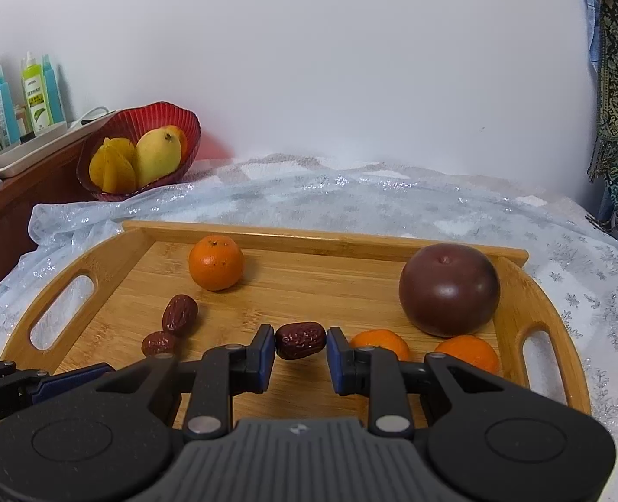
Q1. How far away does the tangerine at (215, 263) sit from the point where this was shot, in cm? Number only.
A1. 22.0

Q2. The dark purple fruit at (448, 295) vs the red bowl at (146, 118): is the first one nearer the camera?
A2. Yes.

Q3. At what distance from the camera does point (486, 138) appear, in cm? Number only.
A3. 47.3

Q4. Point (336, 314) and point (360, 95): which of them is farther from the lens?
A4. point (360, 95)

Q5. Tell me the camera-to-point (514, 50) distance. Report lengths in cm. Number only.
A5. 37.0

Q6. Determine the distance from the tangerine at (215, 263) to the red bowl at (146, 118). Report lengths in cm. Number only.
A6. 44.6

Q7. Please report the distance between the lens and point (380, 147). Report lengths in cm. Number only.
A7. 53.2

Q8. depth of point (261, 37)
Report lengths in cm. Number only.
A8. 45.2

